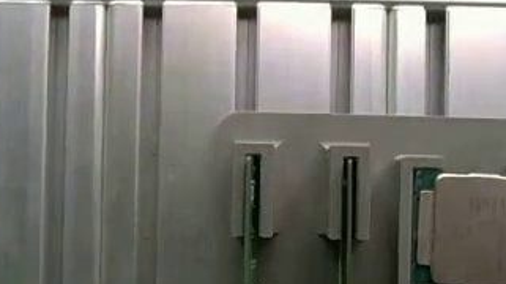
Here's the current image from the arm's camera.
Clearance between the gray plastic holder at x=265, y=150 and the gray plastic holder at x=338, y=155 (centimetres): 1.8
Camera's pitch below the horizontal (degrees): 84
